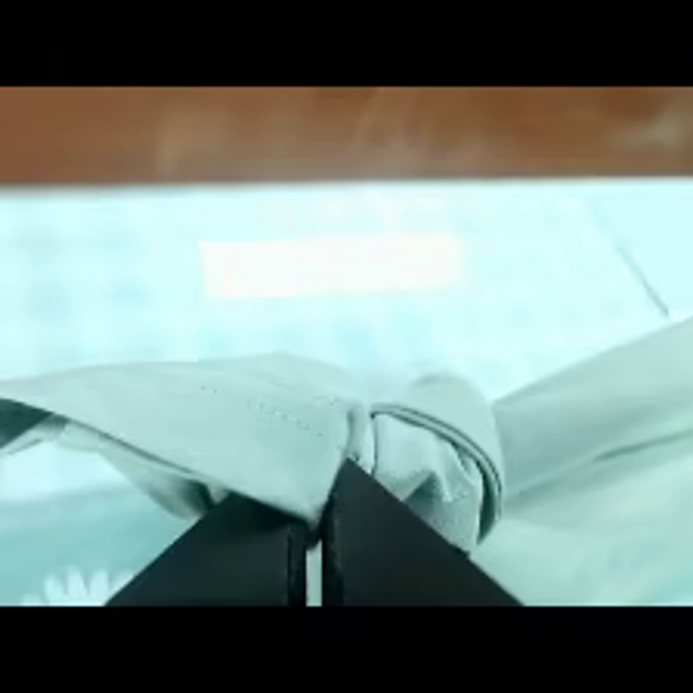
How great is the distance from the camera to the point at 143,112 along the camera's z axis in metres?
0.785

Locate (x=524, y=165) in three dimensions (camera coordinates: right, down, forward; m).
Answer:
(0.282, -0.271, 1.041)

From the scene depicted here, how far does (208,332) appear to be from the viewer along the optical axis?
2.456 ft

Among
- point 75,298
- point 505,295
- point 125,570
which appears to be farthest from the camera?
point 505,295

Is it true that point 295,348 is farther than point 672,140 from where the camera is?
No

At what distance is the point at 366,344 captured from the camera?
0.803 meters

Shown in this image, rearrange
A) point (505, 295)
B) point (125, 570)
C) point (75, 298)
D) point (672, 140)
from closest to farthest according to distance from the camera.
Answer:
1. point (125, 570)
2. point (75, 298)
3. point (505, 295)
4. point (672, 140)

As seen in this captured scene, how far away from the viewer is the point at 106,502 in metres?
0.621

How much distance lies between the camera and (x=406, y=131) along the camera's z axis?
0.923 metres

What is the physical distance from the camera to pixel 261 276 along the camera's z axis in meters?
0.811

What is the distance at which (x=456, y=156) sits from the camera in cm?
98.3

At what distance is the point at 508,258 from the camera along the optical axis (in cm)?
95.1

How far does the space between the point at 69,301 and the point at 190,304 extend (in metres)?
0.117

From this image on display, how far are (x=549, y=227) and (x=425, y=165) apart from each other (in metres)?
0.191

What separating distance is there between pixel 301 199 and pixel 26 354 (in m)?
0.378

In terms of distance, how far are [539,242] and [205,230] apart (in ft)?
1.469

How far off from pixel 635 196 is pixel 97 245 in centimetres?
78.8

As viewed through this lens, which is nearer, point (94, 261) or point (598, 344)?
point (94, 261)

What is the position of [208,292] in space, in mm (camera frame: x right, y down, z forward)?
(-119, -69, 777)

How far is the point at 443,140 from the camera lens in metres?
0.955

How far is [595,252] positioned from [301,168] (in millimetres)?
418

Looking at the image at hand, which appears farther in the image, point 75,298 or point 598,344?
point 598,344

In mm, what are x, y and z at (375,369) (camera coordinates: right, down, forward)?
(56, 12, 788)
